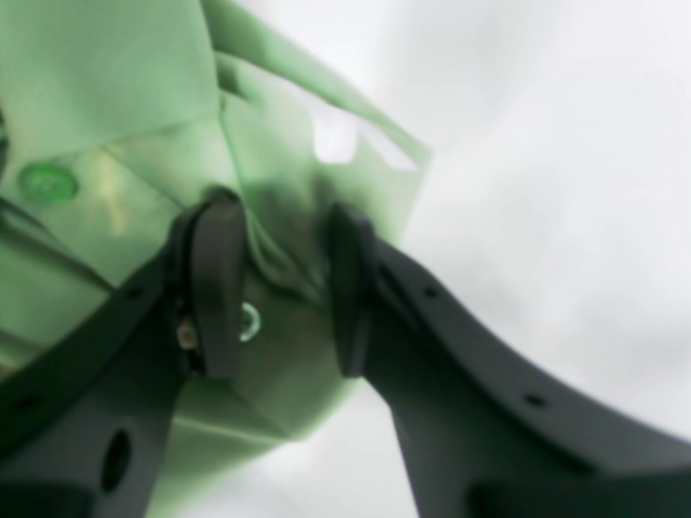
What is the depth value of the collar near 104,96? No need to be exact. 11 centimeters.
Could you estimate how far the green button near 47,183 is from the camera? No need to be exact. 12 centimeters.
